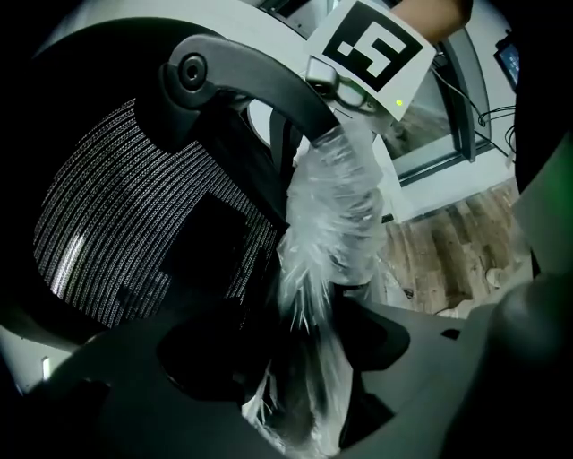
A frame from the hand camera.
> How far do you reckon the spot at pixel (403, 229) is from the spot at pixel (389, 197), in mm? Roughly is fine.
321 mm
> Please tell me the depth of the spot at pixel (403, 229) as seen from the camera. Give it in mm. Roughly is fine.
928 mm
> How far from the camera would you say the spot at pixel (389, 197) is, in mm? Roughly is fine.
862 mm
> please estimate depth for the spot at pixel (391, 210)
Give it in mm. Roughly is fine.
936 mm
